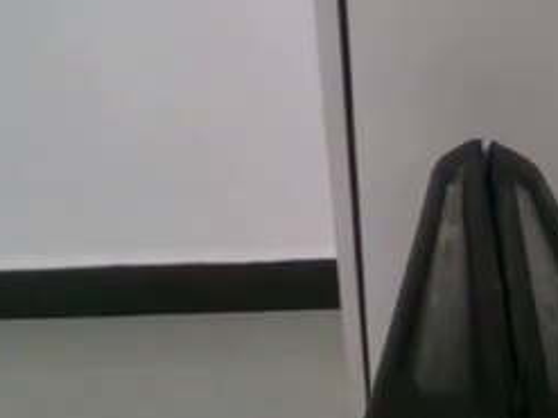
<question>Camera distance of the surface at (x=59, y=141) (meters)? Roughly is fine.</question>
<answer>0.64</answer>
<question>Guess how far the surface at (x=245, y=236) is from the lens. (in meters) Roughly is fine.</question>
<answer>0.69</answer>
<question>distance camera the surface at (x=179, y=48)
(in meters) Roughly is fine.</question>
<answer>0.57</answer>
<question>what depth is the surface at (x=236, y=53) at
(in meters) Roughly is fine.</question>
<answer>0.56</answer>
<question>dist the surface at (x=245, y=236) to the surface at (x=179, y=48) (meters)? Roughly is fine.</question>
<answer>0.19</answer>
